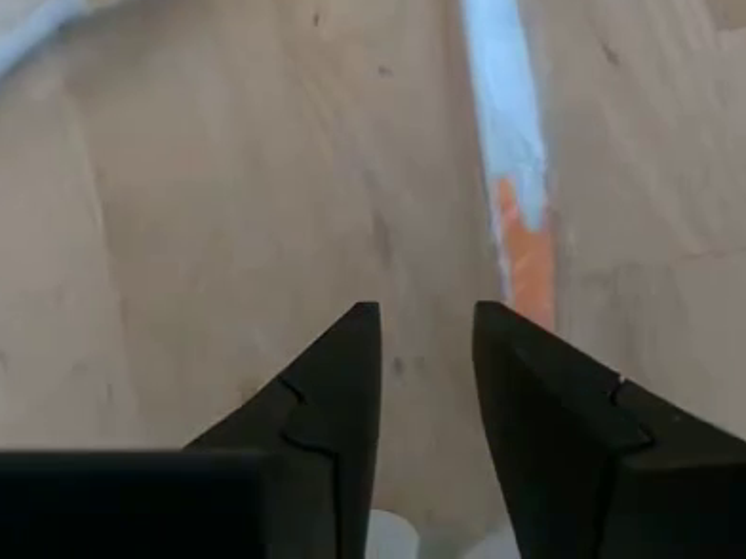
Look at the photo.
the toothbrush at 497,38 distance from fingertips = 6.6 cm
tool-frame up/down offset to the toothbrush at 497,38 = up 4.6 cm
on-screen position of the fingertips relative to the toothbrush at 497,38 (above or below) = below
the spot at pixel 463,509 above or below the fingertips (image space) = below
